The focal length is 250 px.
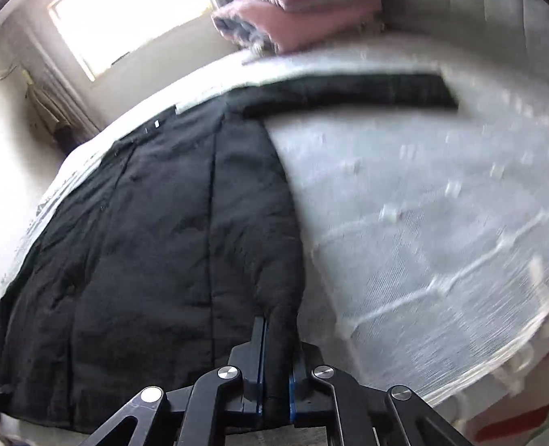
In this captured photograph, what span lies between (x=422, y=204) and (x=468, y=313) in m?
0.099

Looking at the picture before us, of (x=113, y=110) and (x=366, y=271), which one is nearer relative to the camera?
(x=366, y=271)

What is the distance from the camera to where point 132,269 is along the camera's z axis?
223 millimetres

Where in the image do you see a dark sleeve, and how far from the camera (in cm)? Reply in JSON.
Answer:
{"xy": [356, 91], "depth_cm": 33.2}

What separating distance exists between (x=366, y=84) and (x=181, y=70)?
90.68 inches

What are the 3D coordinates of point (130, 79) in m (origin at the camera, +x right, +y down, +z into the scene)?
(-1.357, -1.446, 1.825)

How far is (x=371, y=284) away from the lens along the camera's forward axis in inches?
6.20

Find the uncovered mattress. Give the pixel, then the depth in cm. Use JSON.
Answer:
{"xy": [437, 239], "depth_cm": 16.1}

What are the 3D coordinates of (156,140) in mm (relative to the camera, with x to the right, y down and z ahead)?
(-250, -184, 478)

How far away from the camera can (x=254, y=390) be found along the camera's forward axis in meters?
0.068

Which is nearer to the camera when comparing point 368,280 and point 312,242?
point 368,280

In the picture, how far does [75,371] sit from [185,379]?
0.474ft

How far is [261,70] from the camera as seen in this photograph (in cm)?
67.1

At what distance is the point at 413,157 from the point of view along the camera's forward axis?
225 millimetres

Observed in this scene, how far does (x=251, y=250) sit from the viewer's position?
0.184 metres

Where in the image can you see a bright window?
(129, 20)

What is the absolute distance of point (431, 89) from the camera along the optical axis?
0.304 metres

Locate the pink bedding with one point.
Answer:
(299,12)

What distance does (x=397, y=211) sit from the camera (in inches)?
7.44

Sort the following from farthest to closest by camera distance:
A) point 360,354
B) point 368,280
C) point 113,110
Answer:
point 113,110 > point 368,280 > point 360,354

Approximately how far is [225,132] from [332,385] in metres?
0.351
